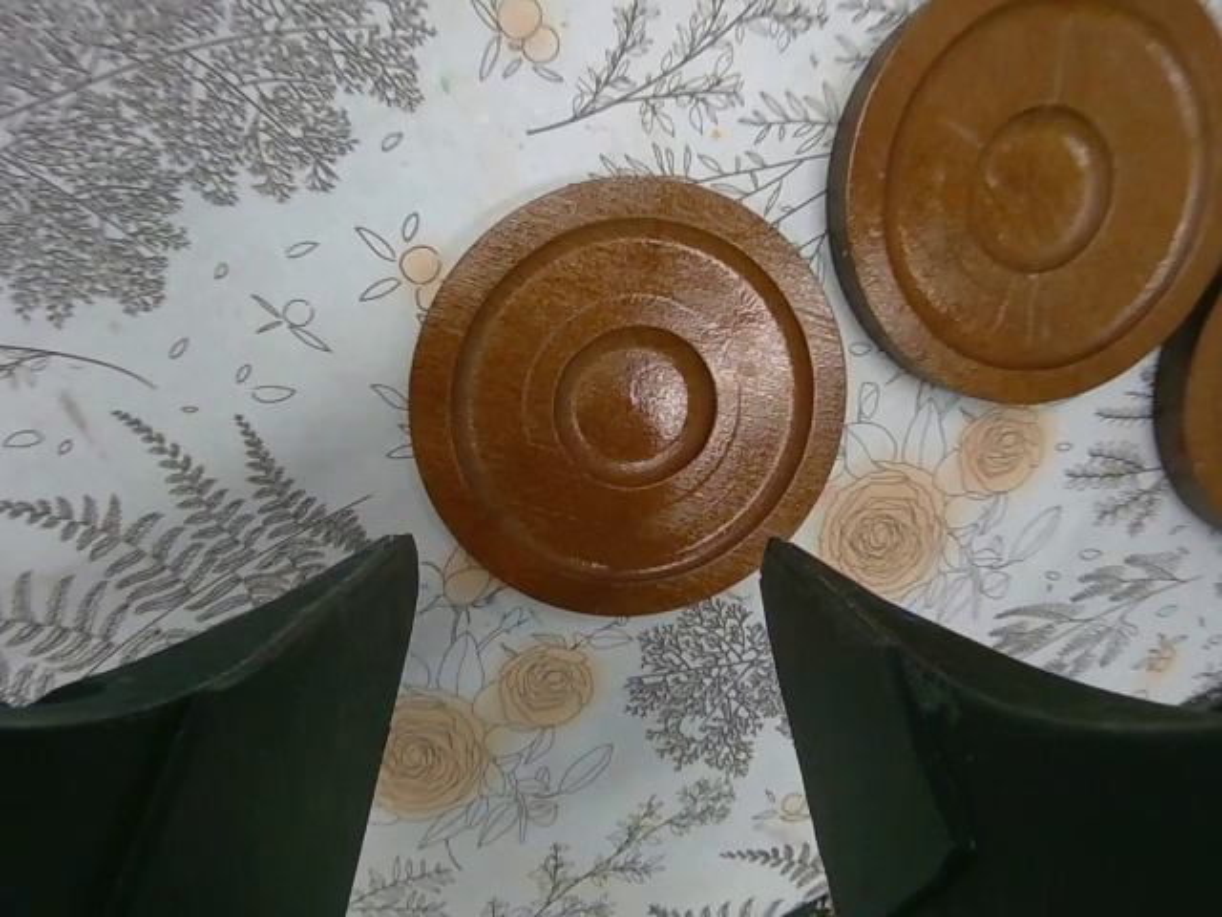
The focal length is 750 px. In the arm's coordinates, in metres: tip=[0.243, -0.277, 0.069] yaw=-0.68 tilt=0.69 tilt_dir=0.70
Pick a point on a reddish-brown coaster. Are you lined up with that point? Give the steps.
Reddish-brown coaster: at (625, 409)
Spot straight below the gripper: (564, 503)
Offset right in the image: about 0.015 m
Offset up in the image: about 0.024 m
Image right, in the arm's axes = (cos(yaw), sin(yaw)) = (cos(-0.68), sin(-0.68)) = (0.778, -0.629)
Image up, in the arm's axes = (-sin(yaw), cos(yaw)) = (0.629, 0.778)
Move = offset right * image right + offset up * image up = 0.015 * (0.778, -0.629) + 0.024 * (0.629, 0.778) = (0.027, 0.009) m
Goal = tip + move = (0.243, -0.277) + (0.027, 0.009) = (0.270, -0.268) m
Length of the move = sqrt(0.027^2 + 0.009^2) = 0.028 m
Lined up (within 0.02 m)? 0.028 >= 0.02, so no
